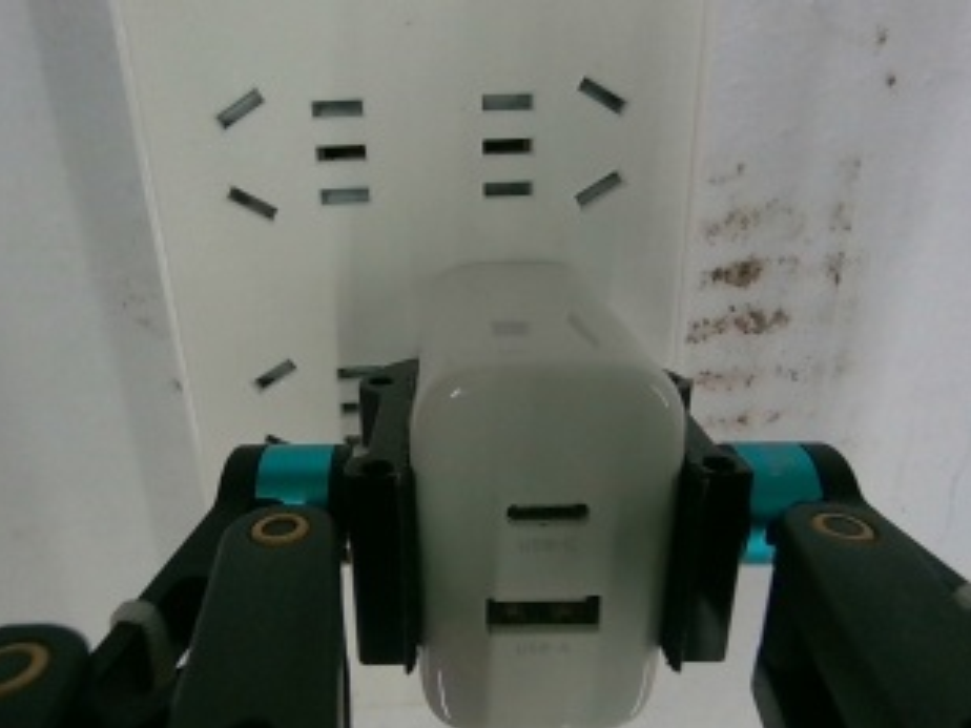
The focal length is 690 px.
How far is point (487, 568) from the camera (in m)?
0.080
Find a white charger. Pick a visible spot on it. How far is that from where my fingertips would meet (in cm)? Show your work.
Where the fingertips would meet: pixel (501, 417), depth ≈ 11.2 cm
White charger: pixel (546, 417), depth ≈ 7.4 cm
Ahead = object depth - fingertip depth = 7.4 - 11.2 = -3.8 cm
Right of the fingertips ≈ 0.2 cm
Down from the fingertips ≈ -0.2 cm
Distance = √(ahead² + right² + down²) = √((-3.8)² + 0.2² + (-0.2)²) = 3.8 cm
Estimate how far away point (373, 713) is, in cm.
18.2
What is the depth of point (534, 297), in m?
0.092
